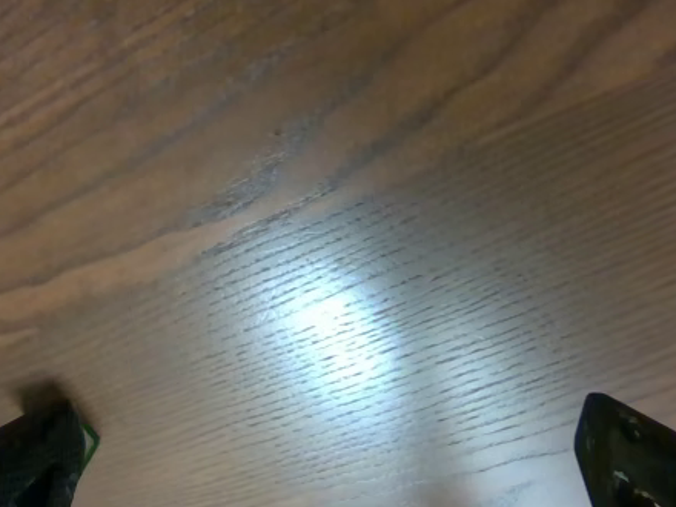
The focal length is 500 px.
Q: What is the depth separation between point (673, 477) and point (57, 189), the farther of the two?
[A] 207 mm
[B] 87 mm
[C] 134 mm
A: C
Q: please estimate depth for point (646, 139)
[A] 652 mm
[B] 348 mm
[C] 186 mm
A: C
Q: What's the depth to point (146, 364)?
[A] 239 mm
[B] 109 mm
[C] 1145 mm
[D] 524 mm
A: A
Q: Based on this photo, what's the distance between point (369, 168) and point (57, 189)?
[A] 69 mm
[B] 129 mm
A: B
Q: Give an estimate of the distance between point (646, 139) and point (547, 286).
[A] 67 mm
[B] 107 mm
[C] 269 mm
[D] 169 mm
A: A
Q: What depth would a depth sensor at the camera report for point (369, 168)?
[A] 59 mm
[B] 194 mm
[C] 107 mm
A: B
